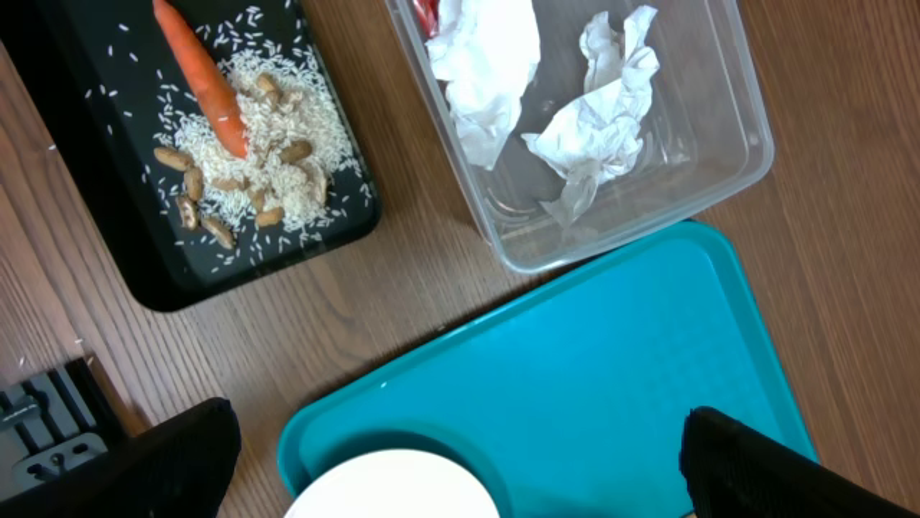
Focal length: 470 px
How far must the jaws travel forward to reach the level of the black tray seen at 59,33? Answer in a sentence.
In the pointing direction, the distance still to close between the jaws and the black tray seen at 59,33 is 0.294 meters.
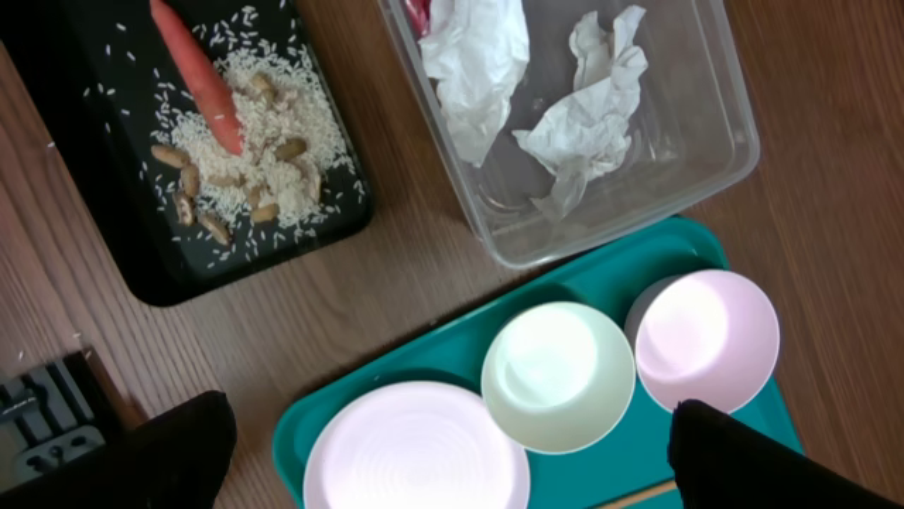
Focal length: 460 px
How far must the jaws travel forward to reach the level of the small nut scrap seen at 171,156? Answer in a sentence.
In the pointing direction, the distance still to close between the jaws and the small nut scrap seen at 171,156 is 0.269 meters.
